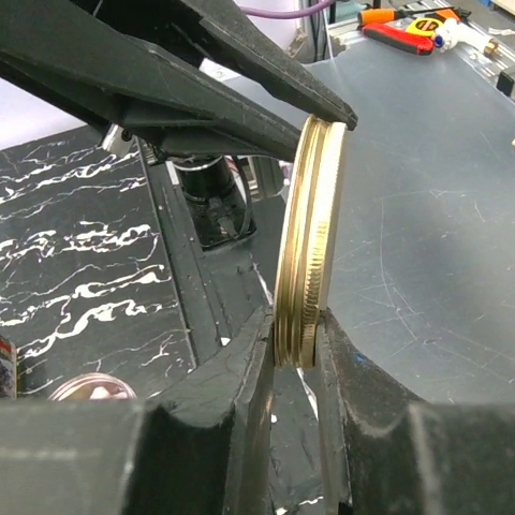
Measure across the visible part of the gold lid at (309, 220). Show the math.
Physical span ≈ 6.9 cm
Endpoints: (292, 365), (322, 120)
Span in the image = √((322 - 292)² + (365 - 120)²) = 247 px
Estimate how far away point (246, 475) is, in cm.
6.9
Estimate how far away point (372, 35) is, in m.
0.821
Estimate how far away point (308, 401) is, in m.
0.432
